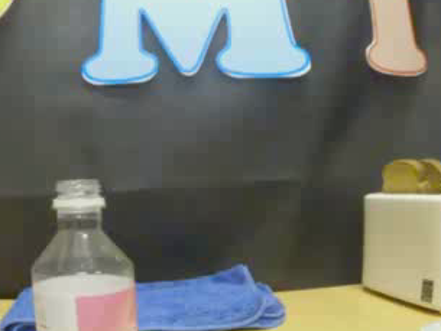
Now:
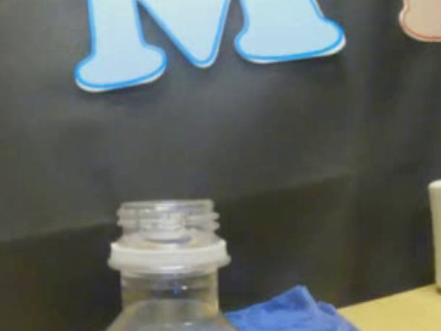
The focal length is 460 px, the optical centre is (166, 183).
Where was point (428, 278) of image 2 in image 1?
[357, 277]
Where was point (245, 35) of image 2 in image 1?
[226, 53]
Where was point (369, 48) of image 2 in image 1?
[334, 74]
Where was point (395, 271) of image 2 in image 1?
[331, 268]
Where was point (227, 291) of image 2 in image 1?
[179, 262]
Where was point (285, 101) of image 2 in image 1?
[251, 112]
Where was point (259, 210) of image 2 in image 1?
[215, 200]
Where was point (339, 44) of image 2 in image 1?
[304, 69]
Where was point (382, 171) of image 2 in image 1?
[331, 181]
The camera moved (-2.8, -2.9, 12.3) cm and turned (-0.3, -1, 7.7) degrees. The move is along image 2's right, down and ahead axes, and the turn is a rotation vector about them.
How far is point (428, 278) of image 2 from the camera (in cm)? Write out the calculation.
Same point in image 1: (357, 277)
Lens distortion: too large to triangulate
Depth by eye ≈ 59.8 cm
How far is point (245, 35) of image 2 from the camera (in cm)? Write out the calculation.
Same point in image 1: (226, 53)
Lens distortion: too large to triangulate
Depth by eye ≈ 57.7 cm
